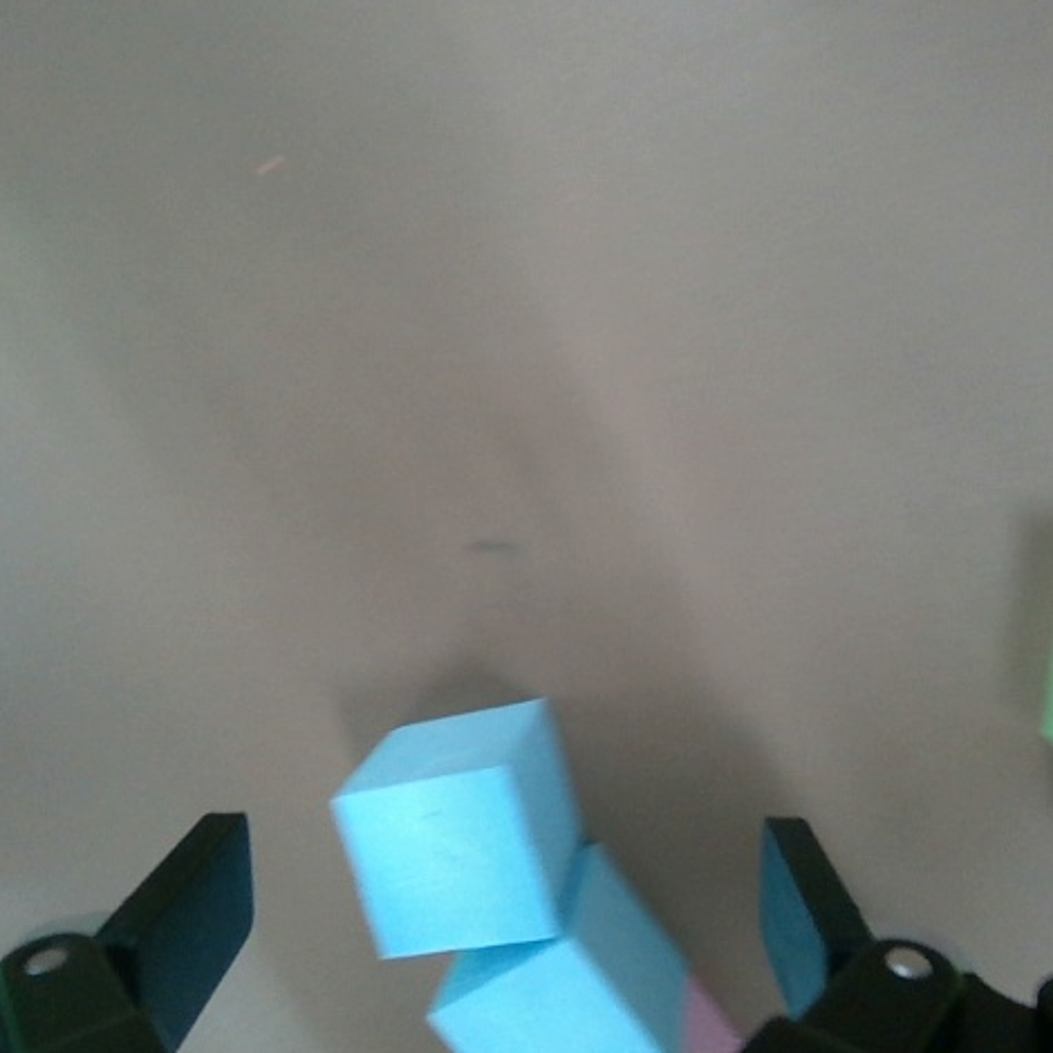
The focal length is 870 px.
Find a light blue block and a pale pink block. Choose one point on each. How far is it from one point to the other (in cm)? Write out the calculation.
Light blue block: at (455, 818), depth ≈ 27.4 cm
Pale pink block: at (715, 1031), depth ≈ 33.8 cm
Gap in the image plane ≈ 14.1 cm
Depth gap = 33.8 - 27.4 = 6.4 cm
Straight-line distance = √(gap in the image plane² + depth gap²) = √(14.1² + 6.4²) = 15.5 cm
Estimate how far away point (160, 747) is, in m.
0.355
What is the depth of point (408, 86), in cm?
29.2
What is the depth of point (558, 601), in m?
0.316
